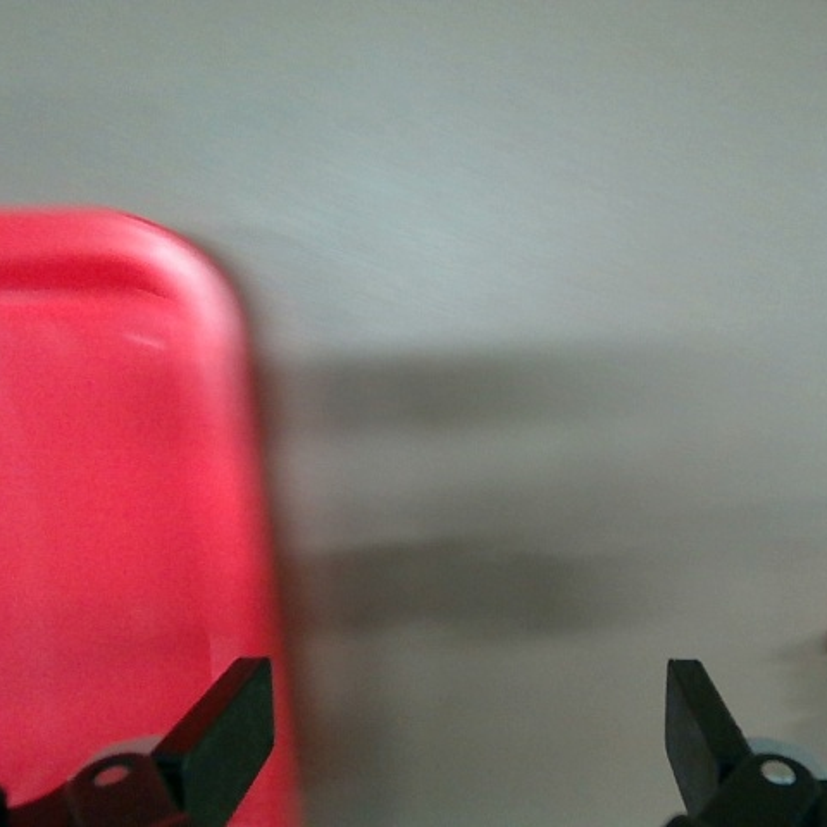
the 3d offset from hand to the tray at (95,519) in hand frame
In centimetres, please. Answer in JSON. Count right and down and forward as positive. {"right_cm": -14.0, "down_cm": -2.0, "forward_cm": 7.6}
